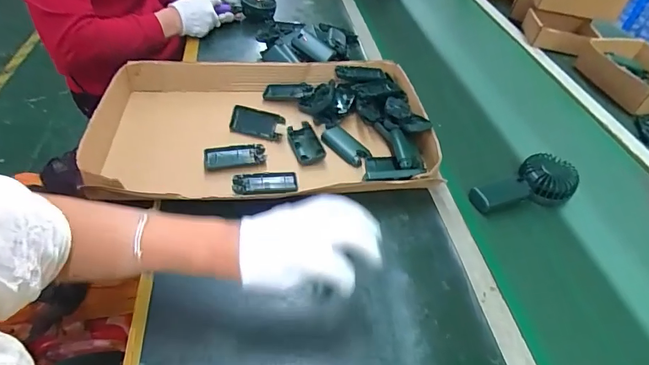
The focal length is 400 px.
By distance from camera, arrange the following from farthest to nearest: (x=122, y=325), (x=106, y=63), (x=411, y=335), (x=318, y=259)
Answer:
1. (x=106, y=63)
2. (x=122, y=325)
3. (x=411, y=335)
4. (x=318, y=259)

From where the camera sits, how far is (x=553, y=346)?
1.841 ft

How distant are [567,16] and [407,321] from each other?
1048 mm

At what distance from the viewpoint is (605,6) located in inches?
43.28

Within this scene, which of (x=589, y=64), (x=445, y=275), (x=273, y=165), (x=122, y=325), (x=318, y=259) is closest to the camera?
(x=318, y=259)

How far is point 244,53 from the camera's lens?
0.893m

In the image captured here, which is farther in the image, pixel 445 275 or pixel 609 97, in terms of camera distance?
pixel 609 97

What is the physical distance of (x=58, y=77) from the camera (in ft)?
5.940

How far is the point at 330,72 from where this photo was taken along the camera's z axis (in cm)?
77.4

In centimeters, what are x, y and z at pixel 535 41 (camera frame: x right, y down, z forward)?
(53.1, -35.5, 101.7)

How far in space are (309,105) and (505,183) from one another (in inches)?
13.86

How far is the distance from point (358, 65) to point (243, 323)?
21.01 inches

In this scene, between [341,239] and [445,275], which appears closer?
[341,239]

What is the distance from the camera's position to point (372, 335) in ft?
1.505

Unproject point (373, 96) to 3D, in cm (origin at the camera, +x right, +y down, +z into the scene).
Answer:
(9.0, -15.7, 73.7)

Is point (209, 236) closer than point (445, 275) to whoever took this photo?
Yes

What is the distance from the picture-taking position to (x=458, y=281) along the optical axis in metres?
0.511

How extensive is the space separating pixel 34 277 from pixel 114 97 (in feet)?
1.688

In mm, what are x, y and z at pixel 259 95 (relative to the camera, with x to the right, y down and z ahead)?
(-125, -167, 775)

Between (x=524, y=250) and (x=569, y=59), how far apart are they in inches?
25.04

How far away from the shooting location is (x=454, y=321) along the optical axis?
472 millimetres

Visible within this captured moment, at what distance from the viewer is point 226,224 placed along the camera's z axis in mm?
417

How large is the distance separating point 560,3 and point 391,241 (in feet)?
3.144
